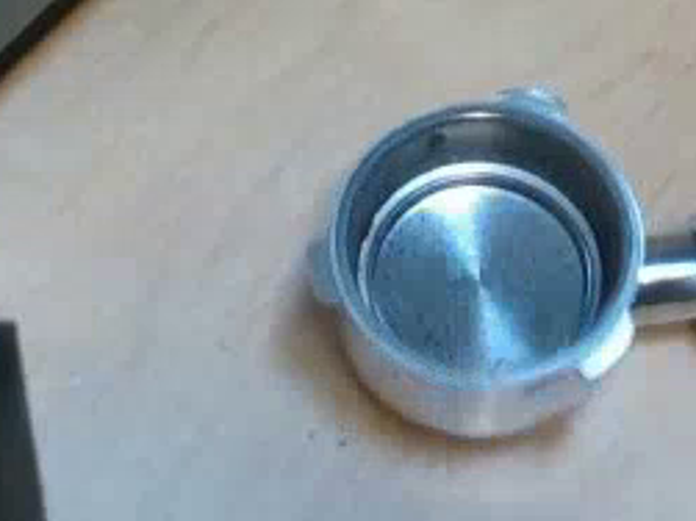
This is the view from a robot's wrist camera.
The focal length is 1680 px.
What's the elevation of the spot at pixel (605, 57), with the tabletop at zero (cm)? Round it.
About 0 centimetres
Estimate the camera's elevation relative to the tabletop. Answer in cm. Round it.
About 31 centimetres
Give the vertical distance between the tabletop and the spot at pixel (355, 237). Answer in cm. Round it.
About 3 centimetres
